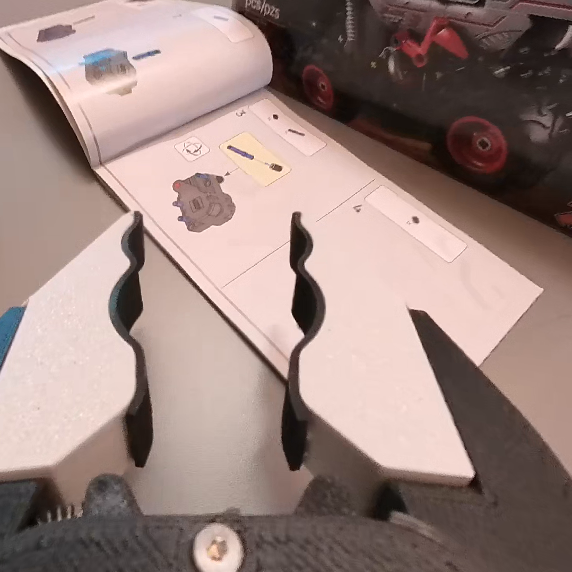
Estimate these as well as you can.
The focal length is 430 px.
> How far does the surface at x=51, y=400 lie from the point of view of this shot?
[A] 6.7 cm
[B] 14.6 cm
[A] 6.7 cm
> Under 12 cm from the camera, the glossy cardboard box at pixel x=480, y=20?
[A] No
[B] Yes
[A] No
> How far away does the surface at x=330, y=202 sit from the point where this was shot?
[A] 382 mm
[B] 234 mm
[B] 234 mm
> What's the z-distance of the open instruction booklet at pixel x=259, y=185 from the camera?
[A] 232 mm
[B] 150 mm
[A] 232 mm
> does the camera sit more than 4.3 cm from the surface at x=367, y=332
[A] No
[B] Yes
[B] Yes
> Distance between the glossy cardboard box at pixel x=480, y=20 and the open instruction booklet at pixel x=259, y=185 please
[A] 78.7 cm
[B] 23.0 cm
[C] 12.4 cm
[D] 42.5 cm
[C] 12.4 cm
